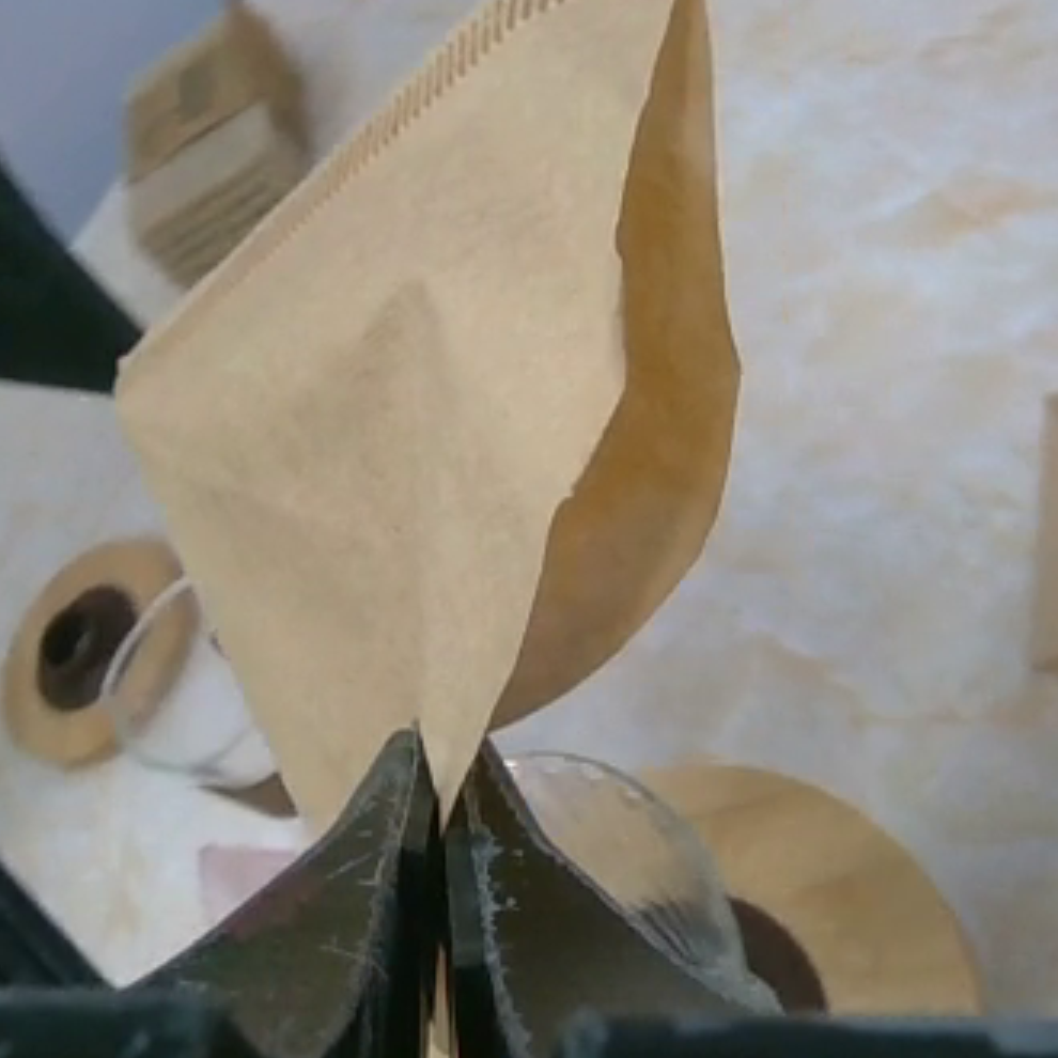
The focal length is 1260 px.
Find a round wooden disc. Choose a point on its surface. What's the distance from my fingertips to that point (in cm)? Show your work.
Where the fingertips would meet: pixel (442, 761), depth ≈ 14.9 cm
Round wooden disc: pixel (806, 860), depth ≈ 27.2 cm
Ahead = object depth - fingertip depth = 27.2 - 14.9 = 12.3 cm
Right of the fingertips ≈ 7.6 cm
Down from the fingertips ≈ 3.8 cm
Total distance = √(ahead² + right² + down²) = √(12.3² + 7.6² + 3.8²) = 14.9 cm
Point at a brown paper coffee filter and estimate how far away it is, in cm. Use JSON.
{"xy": [428, 428], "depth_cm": 14.4}
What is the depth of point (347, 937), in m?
0.086
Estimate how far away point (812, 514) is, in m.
0.470
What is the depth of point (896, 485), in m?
0.457
